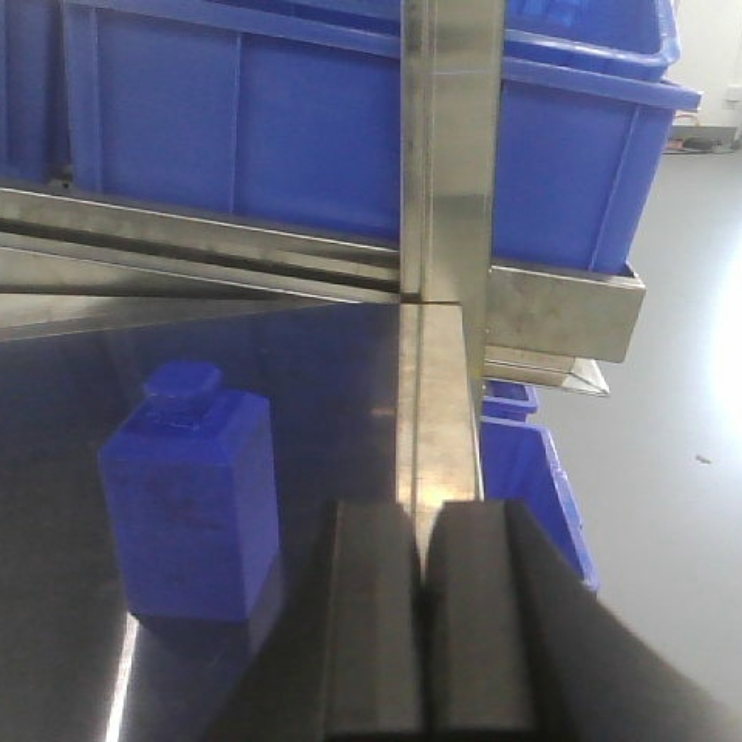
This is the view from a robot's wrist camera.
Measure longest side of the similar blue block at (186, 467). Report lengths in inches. ~3.7 inches
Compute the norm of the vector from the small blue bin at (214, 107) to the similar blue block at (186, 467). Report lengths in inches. ~15.3 inches
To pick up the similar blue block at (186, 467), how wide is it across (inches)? ~2.3 inches
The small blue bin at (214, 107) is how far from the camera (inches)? ~22.3 inches
